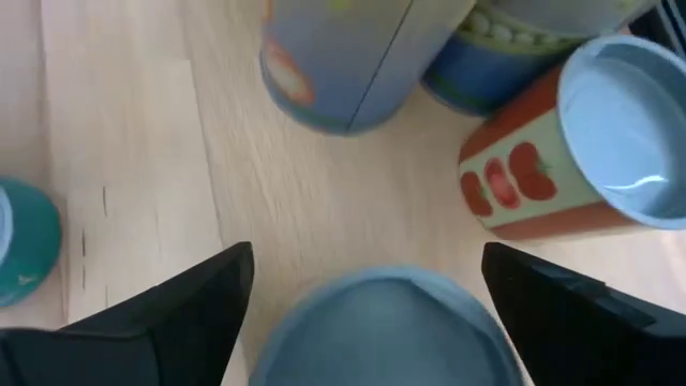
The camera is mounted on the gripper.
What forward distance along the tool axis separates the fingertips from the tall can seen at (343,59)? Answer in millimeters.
About 10 mm.
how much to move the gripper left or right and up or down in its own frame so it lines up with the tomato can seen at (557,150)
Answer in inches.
2.2 in right, then 1.2 in up.
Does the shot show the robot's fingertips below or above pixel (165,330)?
Above.
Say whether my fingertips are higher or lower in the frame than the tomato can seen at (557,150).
Lower.
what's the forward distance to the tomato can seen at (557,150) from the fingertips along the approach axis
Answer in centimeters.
About 0.7 cm.
